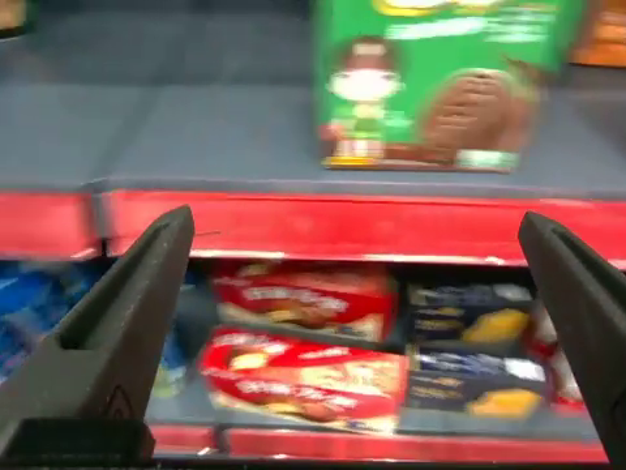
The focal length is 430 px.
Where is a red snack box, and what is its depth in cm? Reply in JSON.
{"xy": [303, 380], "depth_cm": 48.0}
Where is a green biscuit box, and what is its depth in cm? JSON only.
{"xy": [437, 67], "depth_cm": 20.9}
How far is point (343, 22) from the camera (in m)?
0.197
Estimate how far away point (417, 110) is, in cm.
22.5
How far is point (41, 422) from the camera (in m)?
0.061
